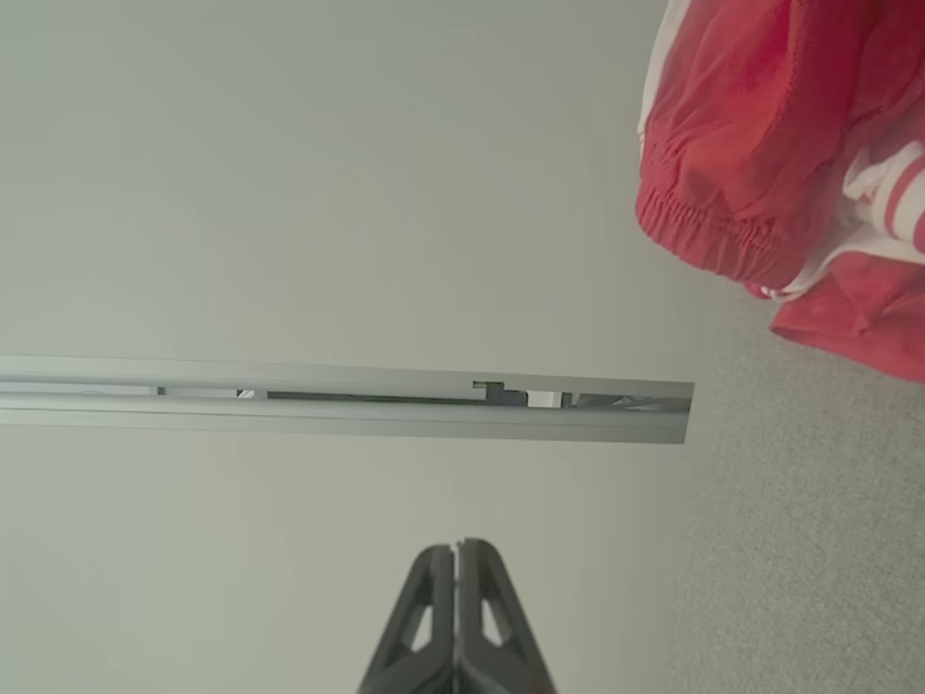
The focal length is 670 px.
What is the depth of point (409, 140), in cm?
63.8
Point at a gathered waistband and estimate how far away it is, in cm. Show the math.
Position in the image: (708, 221)
Edges: (640, 191), (801, 266)
Size in pixels = sqrt((801 - 640)^2 + (266 - 191)^2) = 178 px
Actual size ≈ 5.9 cm
Depth = focal length * actual size / size in pixels = 670 * 5.9 / 178 = 22.2 cm
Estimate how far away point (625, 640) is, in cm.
80.4
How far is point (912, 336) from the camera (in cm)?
18.9
